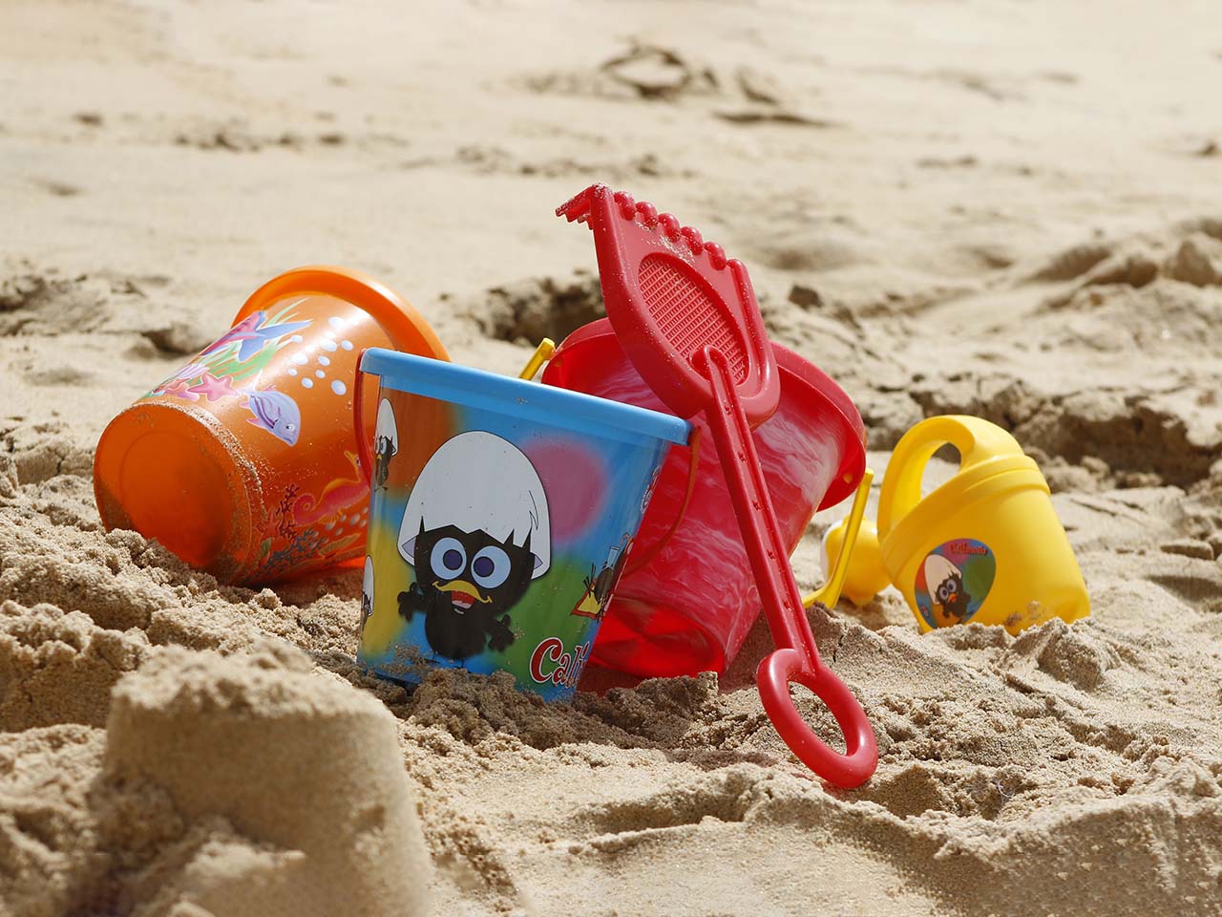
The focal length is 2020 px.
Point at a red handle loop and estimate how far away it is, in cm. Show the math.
Location: (801, 729)
Endpoints: (768, 655), (867, 779)
Apparent size = √((867 - 768)² + (779 - 655)²) = 159 px
Physical size ≈ 7.3 cm
Depth = focal length · physical size / apparent size = 2020 · 7.3 / 159 = 92.7 cm
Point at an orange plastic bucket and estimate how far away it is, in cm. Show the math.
Location: (261, 433)
Endpoints: (165, 545), (383, 287)
Apparent size = √((383 - 165)² + (545 - 287)²) = 338 px
Physical size ≈ 17.9 cm
Depth = focal length · physical size / apparent size = 2020 · 17.9 / 338 = 107.0 cm
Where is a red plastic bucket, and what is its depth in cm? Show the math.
Location: (706, 540)
Endpoints: (653, 676), (775, 344)
Apparent size = √((775 - 653)² + (676 - 344)²) = 354 px
Physical size ≈ 18.7 cm
Depth = focal length · physical size / apparent size = 2020 · 18.7 / 354 = 106.7 cm
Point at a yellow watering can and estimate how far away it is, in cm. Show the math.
Location: (967, 536)
Endpoints: (884, 492), (1089, 599)
Apparent size = √((1089 - 884)² + (599 - 492)²) = 231 px
Physical size ≈ 13.3 cm
Depth = focal length · physical size / apparent size = 2020 · 13.3 / 231 = 116.3 cm
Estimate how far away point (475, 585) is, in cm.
96.8
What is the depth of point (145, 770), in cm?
76.4
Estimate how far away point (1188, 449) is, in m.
1.514
